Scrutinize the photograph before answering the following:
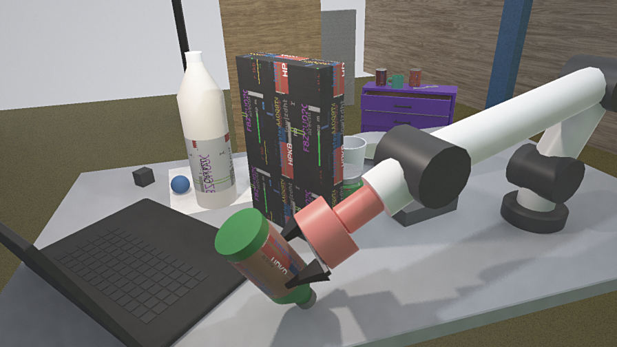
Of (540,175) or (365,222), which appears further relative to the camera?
(540,175)

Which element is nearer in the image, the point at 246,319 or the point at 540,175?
the point at 246,319

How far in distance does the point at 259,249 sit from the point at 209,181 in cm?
37.6

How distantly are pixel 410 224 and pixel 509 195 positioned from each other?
8.17 inches

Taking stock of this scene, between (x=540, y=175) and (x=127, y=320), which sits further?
(x=540, y=175)

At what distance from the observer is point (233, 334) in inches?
19.33

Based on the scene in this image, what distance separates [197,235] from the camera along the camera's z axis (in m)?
0.675

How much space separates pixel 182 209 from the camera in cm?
78.1

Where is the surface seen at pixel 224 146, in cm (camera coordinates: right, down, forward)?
(-16.7, -5.4, 73.9)

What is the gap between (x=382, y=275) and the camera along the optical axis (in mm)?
584

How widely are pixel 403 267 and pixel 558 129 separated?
0.359m

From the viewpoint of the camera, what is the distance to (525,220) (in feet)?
2.178

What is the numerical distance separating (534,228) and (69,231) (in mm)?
872

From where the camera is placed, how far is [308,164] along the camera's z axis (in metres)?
0.589

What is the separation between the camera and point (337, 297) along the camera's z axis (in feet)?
1.785

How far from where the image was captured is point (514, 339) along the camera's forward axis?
1.375 m

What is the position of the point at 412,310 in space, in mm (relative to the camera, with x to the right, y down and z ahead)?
(146, 192, 518)

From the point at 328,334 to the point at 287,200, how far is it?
25.1 centimetres

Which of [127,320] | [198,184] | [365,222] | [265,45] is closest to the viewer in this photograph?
[365,222]

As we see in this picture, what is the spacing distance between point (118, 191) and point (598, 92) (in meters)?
0.956

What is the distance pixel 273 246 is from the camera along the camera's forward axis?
424mm

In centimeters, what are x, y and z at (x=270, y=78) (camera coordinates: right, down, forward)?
(-5.9, -15.0, 58.1)

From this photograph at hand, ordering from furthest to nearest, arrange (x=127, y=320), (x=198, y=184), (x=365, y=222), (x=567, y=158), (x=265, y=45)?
(x=265, y=45)
(x=198, y=184)
(x=567, y=158)
(x=127, y=320)
(x=365, y=222)
